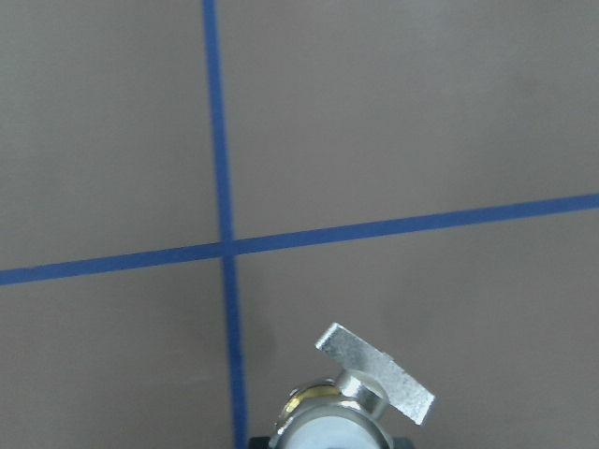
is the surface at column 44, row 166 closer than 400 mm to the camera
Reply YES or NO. YES.
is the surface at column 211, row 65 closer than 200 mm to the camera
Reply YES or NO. NO.
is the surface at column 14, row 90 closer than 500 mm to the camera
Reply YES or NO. YES.
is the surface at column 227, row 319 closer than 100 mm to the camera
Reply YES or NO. NO.
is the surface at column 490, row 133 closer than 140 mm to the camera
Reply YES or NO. NO.
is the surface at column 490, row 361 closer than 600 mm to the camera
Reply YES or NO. YES.
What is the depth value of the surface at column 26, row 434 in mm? About 280 mm.
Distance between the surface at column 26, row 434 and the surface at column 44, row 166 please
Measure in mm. About 179 mm.
